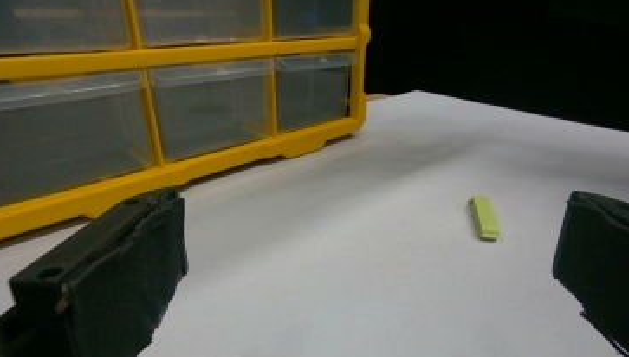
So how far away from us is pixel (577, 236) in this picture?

8.2 cm

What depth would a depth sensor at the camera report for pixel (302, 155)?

42.7 cm

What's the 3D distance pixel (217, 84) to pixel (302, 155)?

12.5 cm

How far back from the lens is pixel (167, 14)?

30.2 cm

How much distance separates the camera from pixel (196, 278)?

23.6 cm

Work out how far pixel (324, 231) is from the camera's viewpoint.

28.5 cm

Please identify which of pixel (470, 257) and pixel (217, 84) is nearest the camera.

pixel (470, 257)

